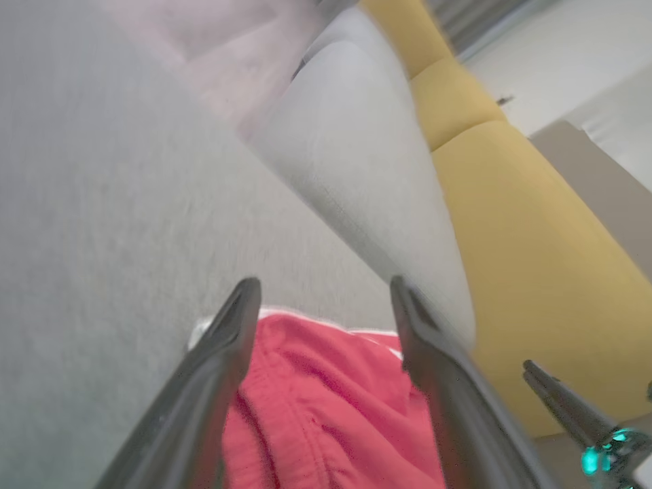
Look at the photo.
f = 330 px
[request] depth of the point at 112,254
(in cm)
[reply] 15.3 centimeters
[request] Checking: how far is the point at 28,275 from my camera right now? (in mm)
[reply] 122 millimeters
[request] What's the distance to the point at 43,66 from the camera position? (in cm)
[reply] 16.7 centimeters
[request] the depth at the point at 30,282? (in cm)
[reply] 12.1 centimeters
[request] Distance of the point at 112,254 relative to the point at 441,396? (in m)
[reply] 0.152 meters
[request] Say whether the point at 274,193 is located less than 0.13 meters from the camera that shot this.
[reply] nope
